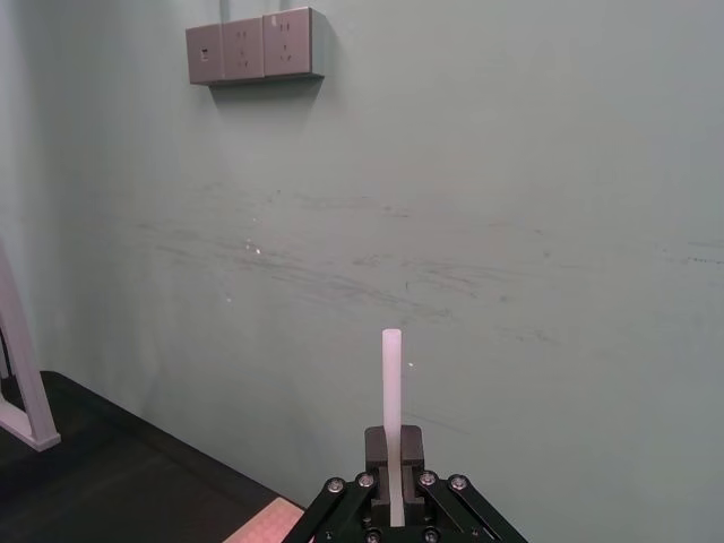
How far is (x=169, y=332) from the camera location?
103.7cm

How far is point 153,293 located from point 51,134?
0.507 meters

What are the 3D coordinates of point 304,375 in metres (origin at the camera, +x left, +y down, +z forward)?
(0.116, 0.181, 0.837)

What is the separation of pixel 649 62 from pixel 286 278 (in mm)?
605

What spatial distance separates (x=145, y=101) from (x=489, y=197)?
2.417 feet

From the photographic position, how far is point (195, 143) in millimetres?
854

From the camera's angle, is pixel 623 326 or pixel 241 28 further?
pixel 241 28

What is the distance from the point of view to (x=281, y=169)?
759 mm

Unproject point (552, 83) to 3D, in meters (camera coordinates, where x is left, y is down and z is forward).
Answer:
(-0.220, -0.231, 0.523)

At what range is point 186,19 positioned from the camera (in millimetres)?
799

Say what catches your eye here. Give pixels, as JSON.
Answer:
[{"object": "rod", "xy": [390, 390]}]

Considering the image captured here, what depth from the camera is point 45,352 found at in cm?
142.2

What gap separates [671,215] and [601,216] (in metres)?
0.070

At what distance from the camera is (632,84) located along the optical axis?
0.483m

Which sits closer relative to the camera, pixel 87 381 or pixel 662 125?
pixel 662 125

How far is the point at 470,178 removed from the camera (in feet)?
1.961

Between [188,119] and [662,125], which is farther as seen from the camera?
[188,119]

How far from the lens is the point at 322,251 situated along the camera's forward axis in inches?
29.57
